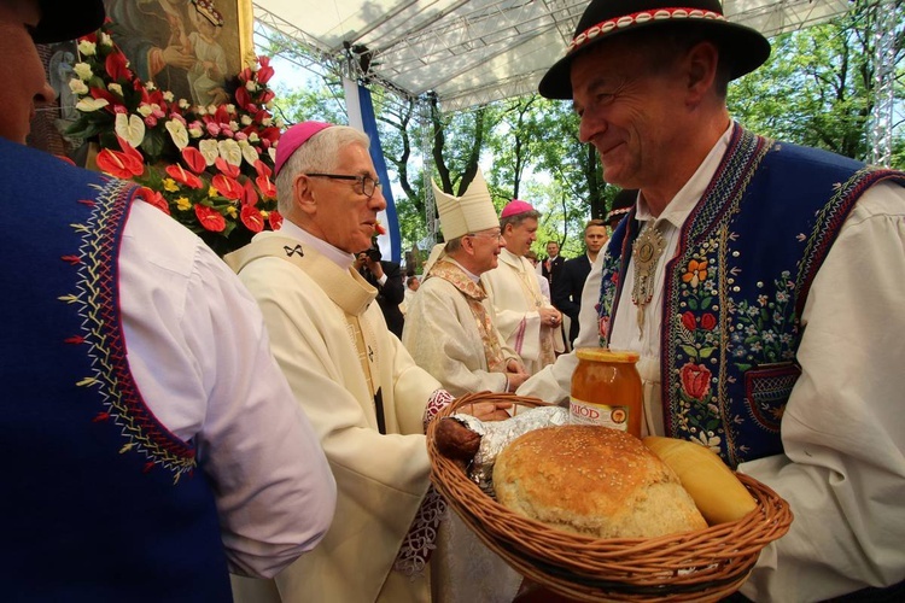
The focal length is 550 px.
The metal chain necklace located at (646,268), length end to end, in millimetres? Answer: 169 mm
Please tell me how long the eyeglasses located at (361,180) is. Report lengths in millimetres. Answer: 159 mm
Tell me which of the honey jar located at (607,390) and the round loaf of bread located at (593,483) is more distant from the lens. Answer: the honey jar
